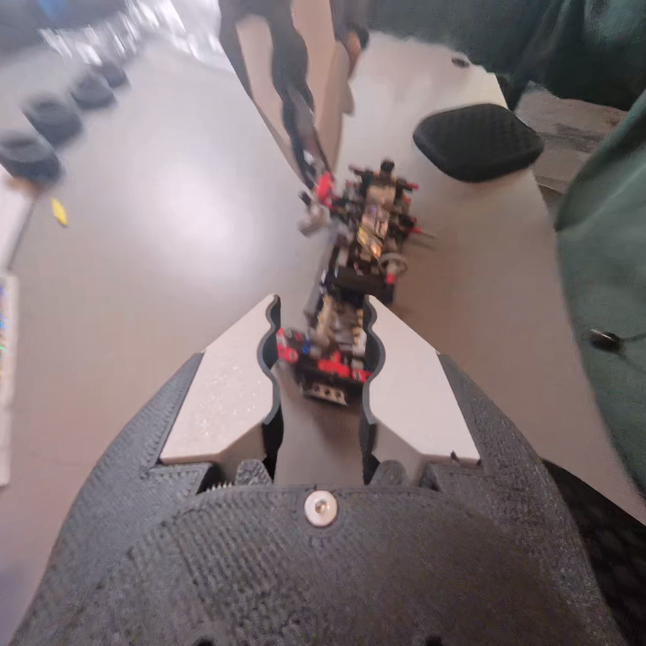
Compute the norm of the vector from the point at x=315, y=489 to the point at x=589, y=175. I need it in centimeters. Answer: 45
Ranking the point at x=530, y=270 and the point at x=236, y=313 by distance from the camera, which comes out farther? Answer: point at x=530, y=270
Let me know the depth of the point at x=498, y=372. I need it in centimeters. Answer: 24
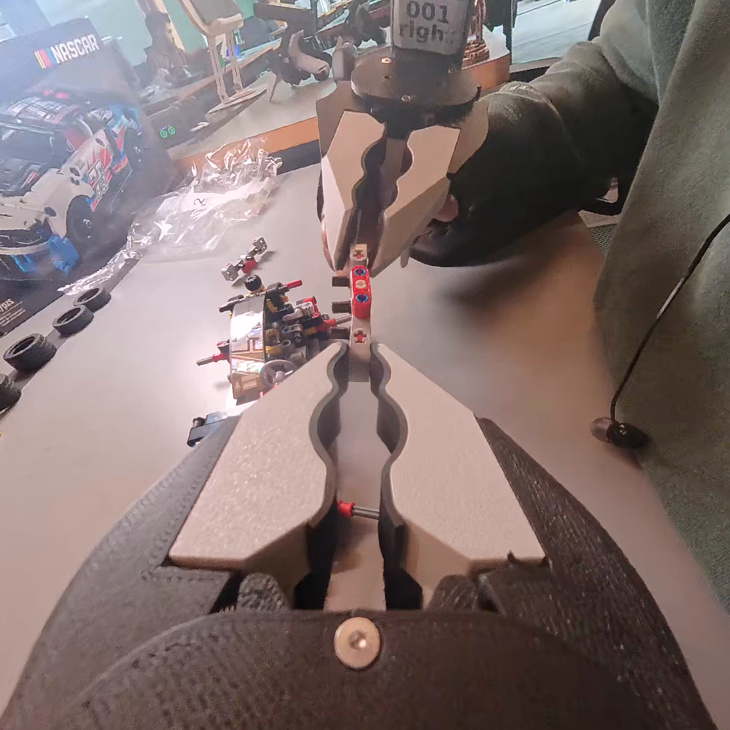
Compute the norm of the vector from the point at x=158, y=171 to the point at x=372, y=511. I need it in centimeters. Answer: 71
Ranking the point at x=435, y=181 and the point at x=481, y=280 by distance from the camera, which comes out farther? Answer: point at x=481, y=280
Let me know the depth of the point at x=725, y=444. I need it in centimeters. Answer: 14
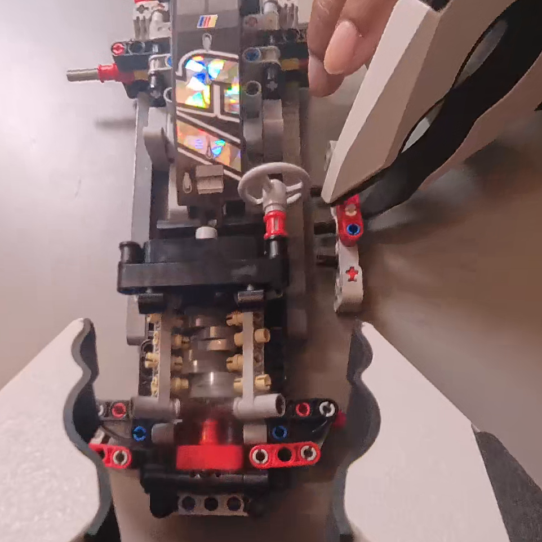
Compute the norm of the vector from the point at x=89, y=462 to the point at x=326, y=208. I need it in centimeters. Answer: 16
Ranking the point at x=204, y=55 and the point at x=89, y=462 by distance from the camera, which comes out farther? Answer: point at x=204, y=55
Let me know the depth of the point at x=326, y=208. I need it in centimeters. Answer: 21
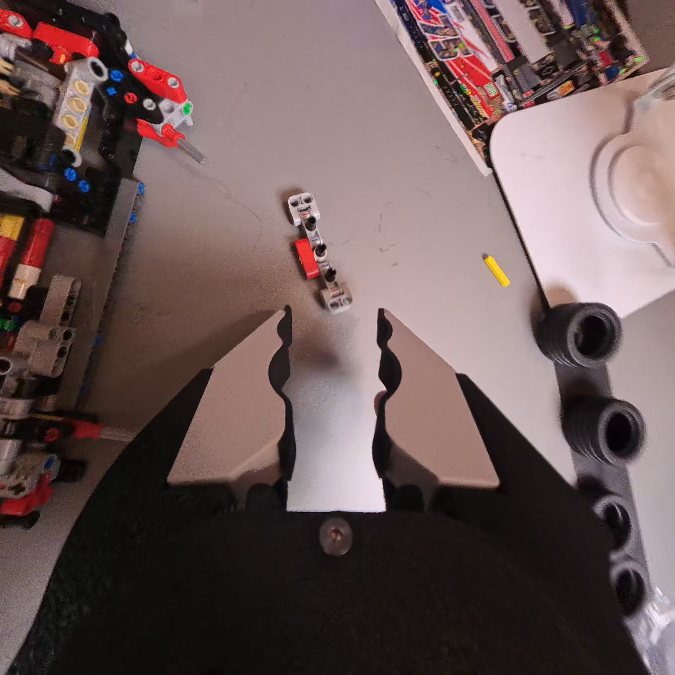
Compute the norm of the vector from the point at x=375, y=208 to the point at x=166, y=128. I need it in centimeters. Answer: 12
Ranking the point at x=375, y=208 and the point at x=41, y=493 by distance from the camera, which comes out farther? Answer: point at x=375, y=208
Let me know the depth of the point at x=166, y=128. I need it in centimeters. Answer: 14
